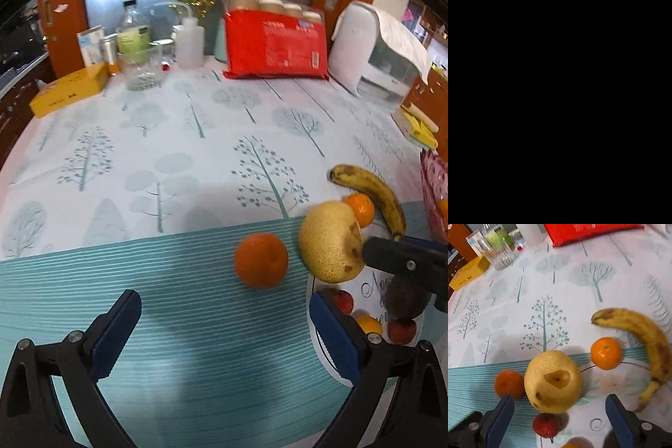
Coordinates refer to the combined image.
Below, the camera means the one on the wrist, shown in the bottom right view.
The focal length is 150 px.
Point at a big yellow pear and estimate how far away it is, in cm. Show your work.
Position in the image: (553, 381)
Edge pixels: (553, 350), (553, 413)
Size in pixels = 413 - 350 = 63 px
Real size ≈ 6.9 cm
Distance from the camera = focal length × real size / size in pixels = 150 × 6.9 / 63 = 16.4 cm
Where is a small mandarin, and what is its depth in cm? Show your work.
Position in the image: (606, 353)
Edge pixels: (603, 337), (610, 369)
Size in pixels = √((610 - 603)² + (369 - 337)²) = 33 px
Real size ≈ 4.0 cm
Distance from the camera = focal length × real size / size in pixels = 150 × 4.0 / 33 = 18.2 cm
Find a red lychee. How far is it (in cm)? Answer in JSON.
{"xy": [546, 425], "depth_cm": 16.0}
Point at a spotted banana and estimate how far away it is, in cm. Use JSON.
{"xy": [659, 351], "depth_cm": 15.0}
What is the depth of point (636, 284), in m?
0.223
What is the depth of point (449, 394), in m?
0.271
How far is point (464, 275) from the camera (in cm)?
41.4
